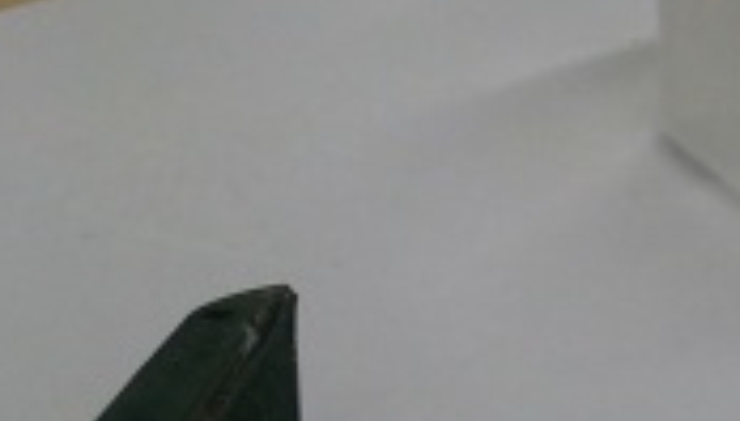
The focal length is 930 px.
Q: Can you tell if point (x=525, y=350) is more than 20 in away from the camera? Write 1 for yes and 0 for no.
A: 0
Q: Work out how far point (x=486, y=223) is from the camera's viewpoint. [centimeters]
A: 27.7 cm.
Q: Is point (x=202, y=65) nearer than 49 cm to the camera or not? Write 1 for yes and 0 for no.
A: 1
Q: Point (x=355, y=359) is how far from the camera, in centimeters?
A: 24.1 cm.
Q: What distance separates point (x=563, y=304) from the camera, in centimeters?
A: 24.7 cm.
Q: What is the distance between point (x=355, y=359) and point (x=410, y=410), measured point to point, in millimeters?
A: 23 mm.
